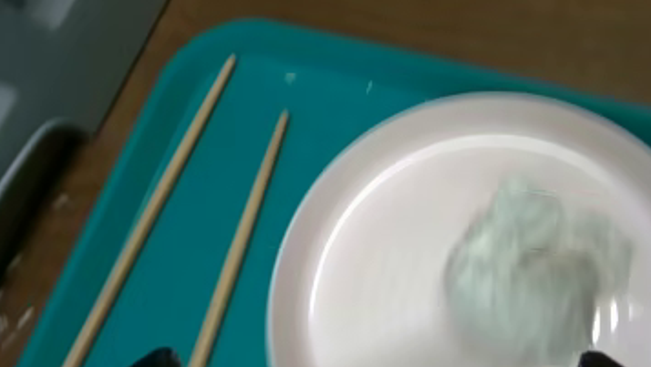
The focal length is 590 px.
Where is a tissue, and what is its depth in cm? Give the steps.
Position in the image: (537, 278)
Edges: (487, 356), (571, 211)
Span in the image = sqrt((571 - 487)^2 + (356 - 211)^2) = 168 px
Real span ≈ 7.1 cm
Depth = focal length * real span / span in the image = 590 * 7.1 / 168 = 24.9 cm
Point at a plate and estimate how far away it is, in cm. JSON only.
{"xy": [354, 296], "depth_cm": 26.4}
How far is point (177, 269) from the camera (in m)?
0.30
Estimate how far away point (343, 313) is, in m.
0.26
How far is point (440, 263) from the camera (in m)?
0.26
